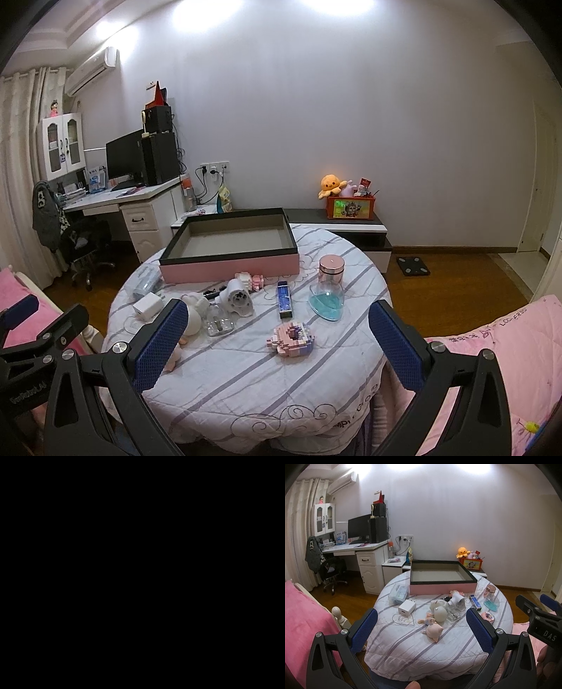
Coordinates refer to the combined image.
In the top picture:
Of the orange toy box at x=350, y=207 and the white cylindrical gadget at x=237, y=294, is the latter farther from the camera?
no
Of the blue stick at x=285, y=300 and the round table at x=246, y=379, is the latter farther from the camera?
no
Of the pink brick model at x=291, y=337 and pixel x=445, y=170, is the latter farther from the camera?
yes
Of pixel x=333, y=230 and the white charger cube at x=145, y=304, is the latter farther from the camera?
no
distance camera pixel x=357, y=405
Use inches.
7.8
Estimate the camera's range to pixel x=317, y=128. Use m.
1.370
